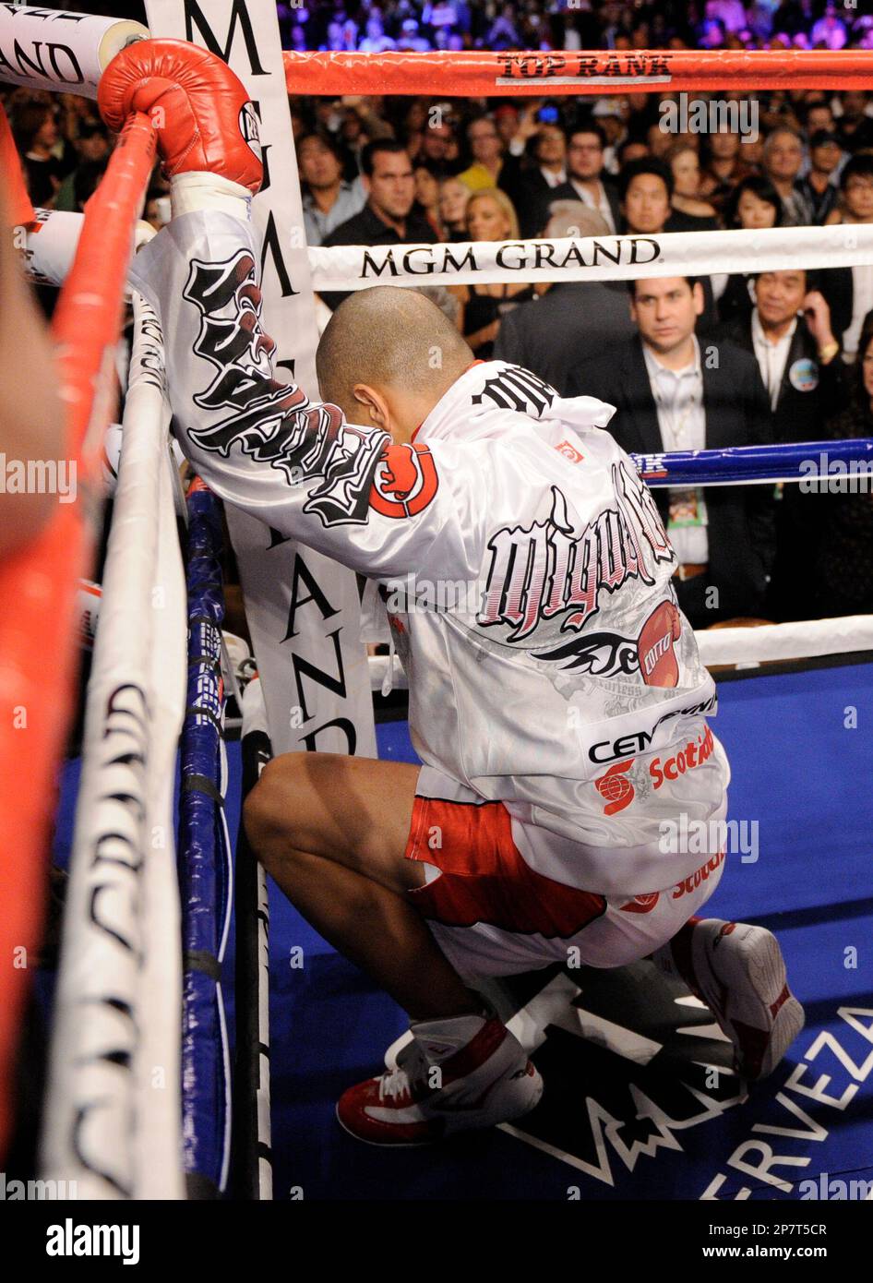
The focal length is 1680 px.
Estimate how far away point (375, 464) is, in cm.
190.9
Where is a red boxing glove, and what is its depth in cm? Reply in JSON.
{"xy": [186, 108], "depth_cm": 193.1}
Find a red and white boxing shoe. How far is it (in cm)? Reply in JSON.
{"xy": [444, 1085], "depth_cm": 217.6}
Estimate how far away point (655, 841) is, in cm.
211.8
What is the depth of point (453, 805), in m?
2.157
